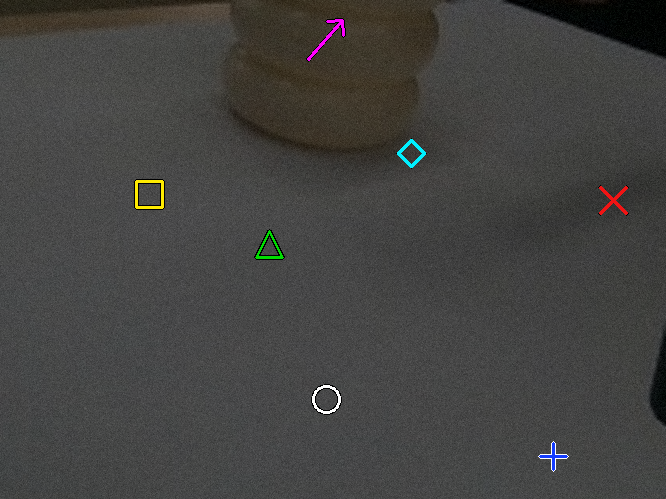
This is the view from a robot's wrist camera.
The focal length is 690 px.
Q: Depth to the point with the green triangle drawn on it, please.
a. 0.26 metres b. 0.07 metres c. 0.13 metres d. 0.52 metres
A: a
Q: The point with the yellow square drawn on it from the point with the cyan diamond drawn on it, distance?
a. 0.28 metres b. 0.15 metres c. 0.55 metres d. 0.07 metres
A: b
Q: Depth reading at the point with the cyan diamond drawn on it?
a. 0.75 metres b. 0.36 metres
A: b
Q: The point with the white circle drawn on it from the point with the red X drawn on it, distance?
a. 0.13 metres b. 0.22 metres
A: b
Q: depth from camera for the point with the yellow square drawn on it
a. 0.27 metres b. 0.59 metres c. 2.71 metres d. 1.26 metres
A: a
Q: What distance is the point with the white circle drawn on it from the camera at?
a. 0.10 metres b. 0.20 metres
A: b
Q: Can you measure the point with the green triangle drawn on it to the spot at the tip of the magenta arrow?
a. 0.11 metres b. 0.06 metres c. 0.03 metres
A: a
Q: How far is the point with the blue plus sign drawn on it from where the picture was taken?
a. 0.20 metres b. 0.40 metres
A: a
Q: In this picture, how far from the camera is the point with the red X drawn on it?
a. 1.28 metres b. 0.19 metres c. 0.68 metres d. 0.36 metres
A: d
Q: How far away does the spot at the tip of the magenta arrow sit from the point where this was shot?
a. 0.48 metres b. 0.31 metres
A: b
